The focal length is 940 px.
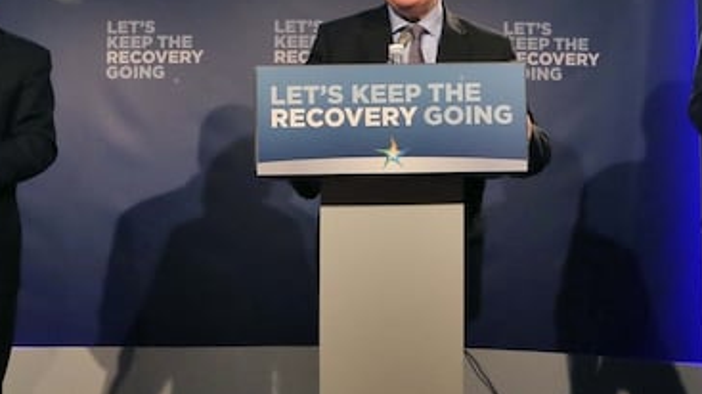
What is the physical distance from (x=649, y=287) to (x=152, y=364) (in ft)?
6.86

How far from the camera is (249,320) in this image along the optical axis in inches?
156

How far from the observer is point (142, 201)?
3.98 m

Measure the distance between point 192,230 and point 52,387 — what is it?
2.87 ft

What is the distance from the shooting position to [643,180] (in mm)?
3871

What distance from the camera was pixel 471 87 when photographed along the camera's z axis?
170 centimetres

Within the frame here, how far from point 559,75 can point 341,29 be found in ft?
5.40

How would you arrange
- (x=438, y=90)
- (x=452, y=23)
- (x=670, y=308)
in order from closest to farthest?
(x=438, y=90)
(x=452, y=23)
(x=670, y=308)

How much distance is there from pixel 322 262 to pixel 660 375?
252 cm

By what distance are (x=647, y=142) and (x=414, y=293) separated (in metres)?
2.36

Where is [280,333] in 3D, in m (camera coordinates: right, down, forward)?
(-0.30, 0.57, 3.95)

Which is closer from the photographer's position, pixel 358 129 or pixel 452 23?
pixel 358 129

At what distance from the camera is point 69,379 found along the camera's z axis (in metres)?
3.97

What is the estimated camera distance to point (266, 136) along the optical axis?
1.72 meters

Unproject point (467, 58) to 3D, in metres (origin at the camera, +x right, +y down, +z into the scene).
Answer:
(0.31, -0.36, 2.44)

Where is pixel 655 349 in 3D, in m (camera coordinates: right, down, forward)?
(1.25, 0.62, 3.85)

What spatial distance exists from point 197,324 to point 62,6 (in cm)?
148

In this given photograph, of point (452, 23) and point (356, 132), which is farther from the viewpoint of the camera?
point (452, 23)

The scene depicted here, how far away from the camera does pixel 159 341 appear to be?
3.96 meters

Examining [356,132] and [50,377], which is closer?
[356,132]

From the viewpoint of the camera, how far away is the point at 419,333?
183 centimetres

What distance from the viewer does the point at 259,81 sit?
1.73 metres

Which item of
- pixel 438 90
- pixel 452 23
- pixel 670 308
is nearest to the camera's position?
pixel 438 90
